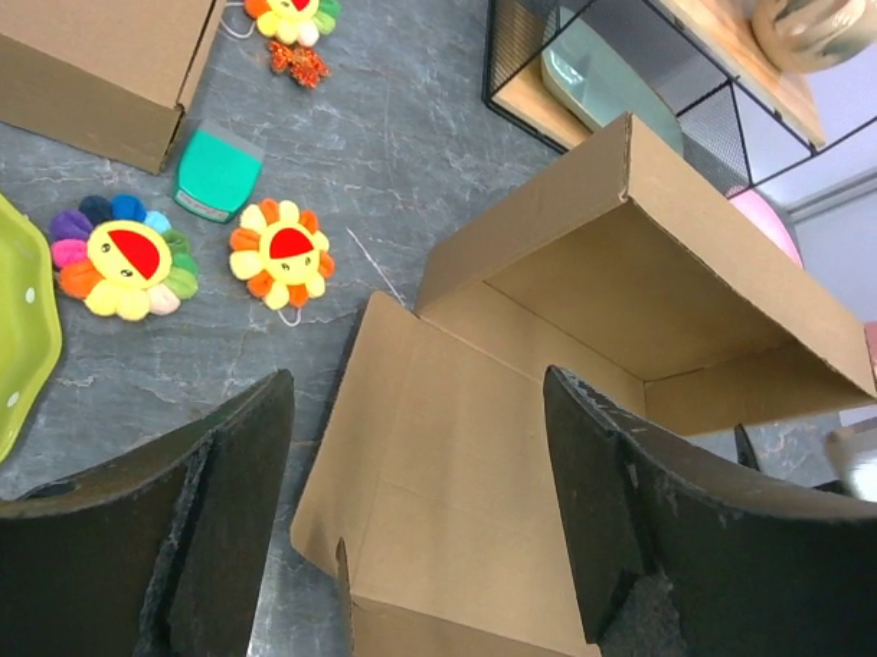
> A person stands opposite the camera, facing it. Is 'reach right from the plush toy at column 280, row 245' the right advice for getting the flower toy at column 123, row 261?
Yes.
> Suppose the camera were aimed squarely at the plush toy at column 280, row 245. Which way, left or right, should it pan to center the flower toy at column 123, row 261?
Left.
